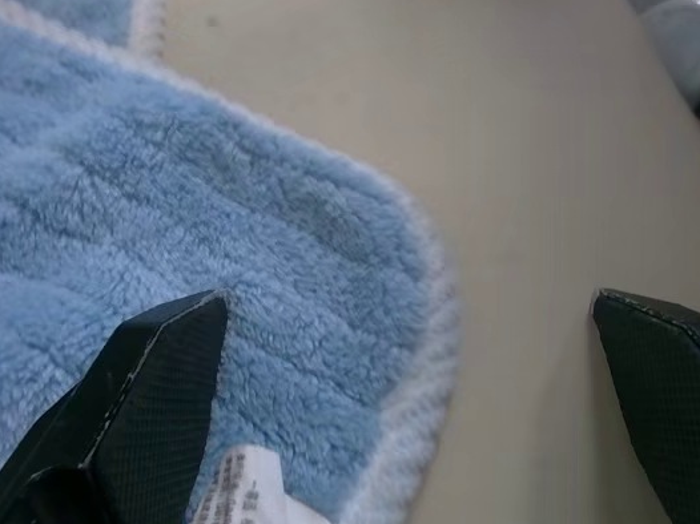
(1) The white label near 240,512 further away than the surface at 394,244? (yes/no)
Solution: No.
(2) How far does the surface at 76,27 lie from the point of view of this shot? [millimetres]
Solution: About 140 millimetres.
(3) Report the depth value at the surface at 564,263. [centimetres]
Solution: About 10.4 centimetres.
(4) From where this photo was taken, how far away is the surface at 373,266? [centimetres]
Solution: About 10.4 centimetres.
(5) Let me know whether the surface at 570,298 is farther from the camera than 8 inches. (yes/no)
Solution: No.
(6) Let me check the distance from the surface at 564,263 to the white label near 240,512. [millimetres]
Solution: About 75 millimetres.
